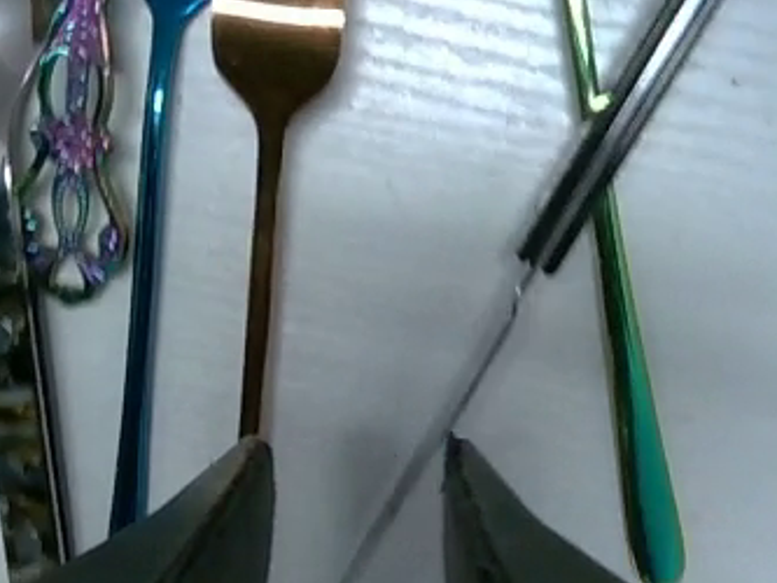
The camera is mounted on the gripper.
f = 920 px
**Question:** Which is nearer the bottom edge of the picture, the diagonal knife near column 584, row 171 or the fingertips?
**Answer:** the fingertips

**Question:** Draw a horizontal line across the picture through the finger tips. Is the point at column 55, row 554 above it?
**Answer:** no

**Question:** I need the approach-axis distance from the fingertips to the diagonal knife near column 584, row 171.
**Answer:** 0.050m

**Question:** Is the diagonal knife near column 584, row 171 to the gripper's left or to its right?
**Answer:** right

